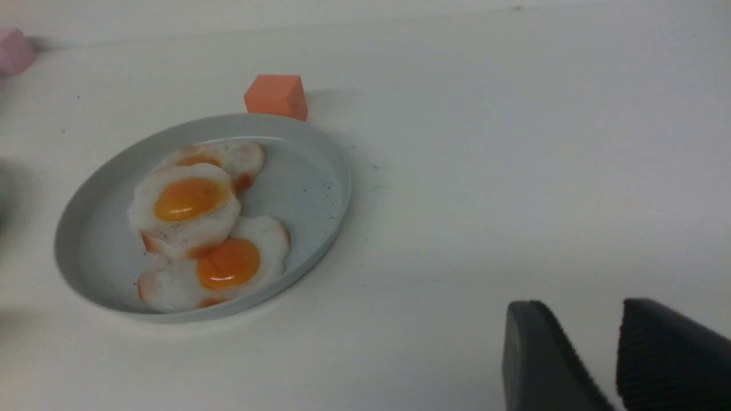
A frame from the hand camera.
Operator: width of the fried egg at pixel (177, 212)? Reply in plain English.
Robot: Around 71mm across.
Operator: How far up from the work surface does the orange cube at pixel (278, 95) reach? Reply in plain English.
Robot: I'd say 35mm.
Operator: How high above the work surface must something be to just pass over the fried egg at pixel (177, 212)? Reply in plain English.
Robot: It reaches 24mm.
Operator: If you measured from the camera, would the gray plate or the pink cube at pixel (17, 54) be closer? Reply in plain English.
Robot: The gray plate is closer to the camera.
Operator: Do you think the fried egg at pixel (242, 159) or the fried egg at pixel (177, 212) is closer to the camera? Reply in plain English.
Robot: The fried egg at pixel (177, 212), it seems.
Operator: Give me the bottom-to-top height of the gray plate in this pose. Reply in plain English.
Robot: It's 18mm tall.
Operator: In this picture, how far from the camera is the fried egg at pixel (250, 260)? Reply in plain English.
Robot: It's about 304mm away.
